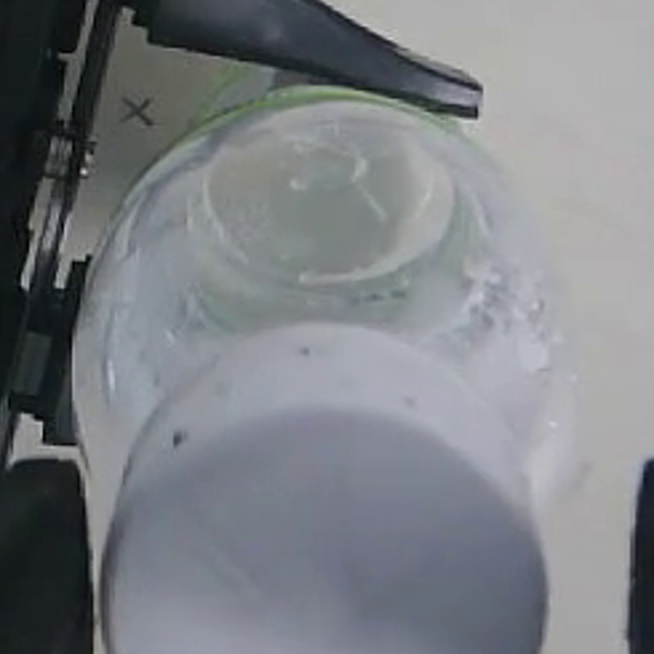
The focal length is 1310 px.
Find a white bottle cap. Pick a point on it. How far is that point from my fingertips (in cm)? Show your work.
Where the fingertips would meet: pixel (367, 558), depth ≈ 12.0 cm
White bottle cap: pixel (321, 585), depth ≈ 10.2 cm
Ahead = object depth - fingertip depth = 10.2 - 12.0 = -1.8 cm
Right of the fingertips ≈ -0.4 cm
Down from the fingertips ≈ -0.3 cm
Straight-line distance = √(ahead² + right² + down²) = √((-1.8)² + (-0.4)² + (-0.3)²) = 1.9 cm
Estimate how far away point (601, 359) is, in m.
0.35
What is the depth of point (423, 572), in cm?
10.2
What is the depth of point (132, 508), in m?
0.10
